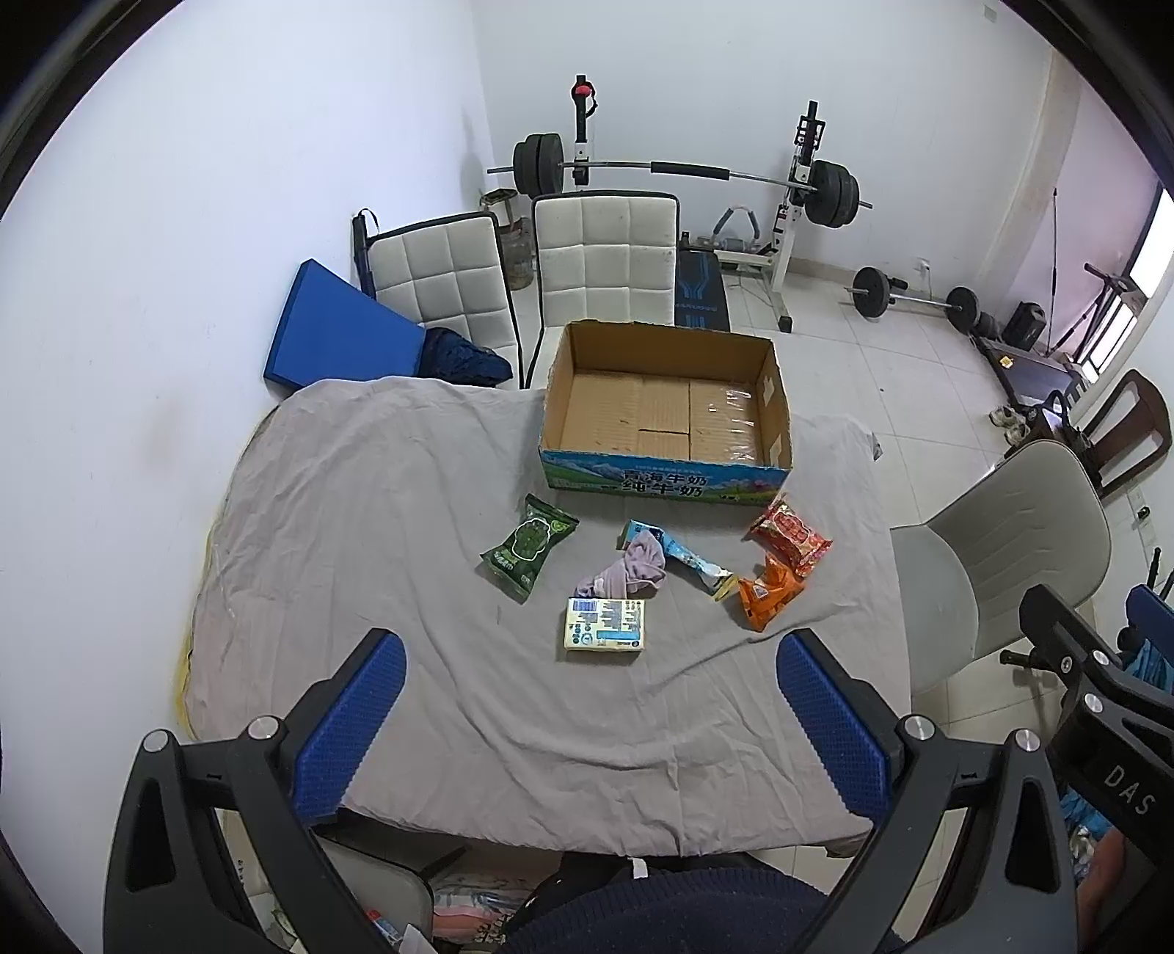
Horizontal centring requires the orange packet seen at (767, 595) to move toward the left.
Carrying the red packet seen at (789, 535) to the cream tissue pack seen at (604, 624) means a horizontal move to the left in the frame.
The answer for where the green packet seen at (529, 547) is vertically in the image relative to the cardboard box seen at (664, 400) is down.
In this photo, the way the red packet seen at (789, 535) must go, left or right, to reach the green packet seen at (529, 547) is left.
